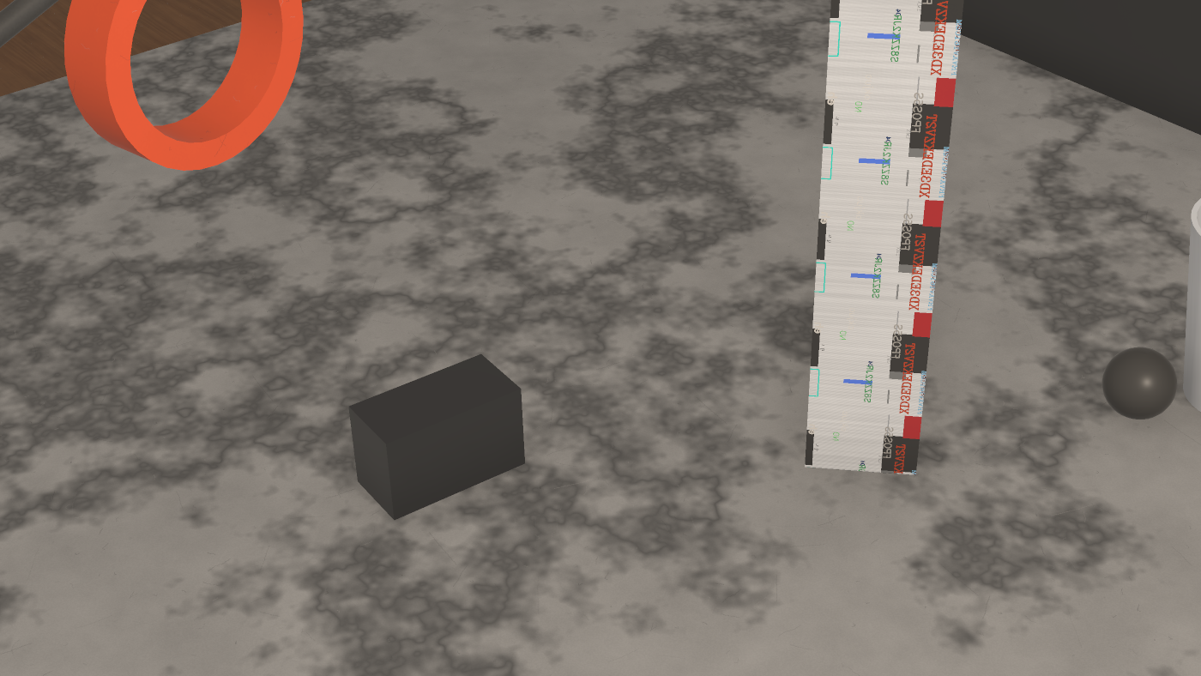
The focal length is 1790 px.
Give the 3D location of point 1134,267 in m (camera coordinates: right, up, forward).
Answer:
(0.334, 0.044, 1.118)

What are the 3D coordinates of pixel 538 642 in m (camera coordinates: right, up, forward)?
(-0.030, -0.145, 0.852)

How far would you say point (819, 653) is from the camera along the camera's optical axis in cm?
84.2

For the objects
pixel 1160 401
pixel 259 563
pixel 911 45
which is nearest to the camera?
pixel 911 45

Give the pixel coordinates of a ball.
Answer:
[1139,383]

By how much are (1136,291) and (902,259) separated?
283 millimetres

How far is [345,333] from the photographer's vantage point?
1074mm

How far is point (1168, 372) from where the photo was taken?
0.967 meters

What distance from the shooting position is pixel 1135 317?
1.071m

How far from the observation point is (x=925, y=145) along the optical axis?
2.759ft

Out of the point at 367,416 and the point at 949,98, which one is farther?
the point at 367,416

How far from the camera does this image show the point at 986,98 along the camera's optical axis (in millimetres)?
1315

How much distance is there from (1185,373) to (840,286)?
0.779 ft

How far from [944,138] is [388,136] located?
547mm

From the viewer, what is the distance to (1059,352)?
104.3 cm

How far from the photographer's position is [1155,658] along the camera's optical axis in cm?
83.5

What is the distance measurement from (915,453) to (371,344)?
33.1 cm

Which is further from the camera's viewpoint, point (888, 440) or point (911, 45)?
point (888, 440)
